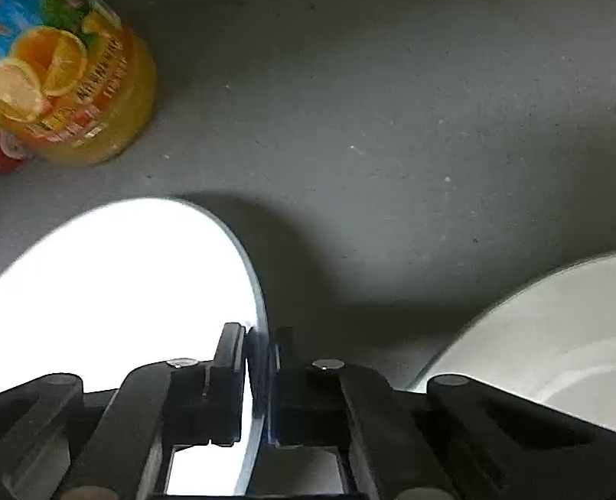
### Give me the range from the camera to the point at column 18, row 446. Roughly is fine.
7 cm.

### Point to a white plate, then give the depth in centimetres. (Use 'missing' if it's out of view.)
column 105, row 306, 21 cm

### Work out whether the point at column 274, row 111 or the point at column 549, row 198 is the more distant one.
The point at column 274, row 111.

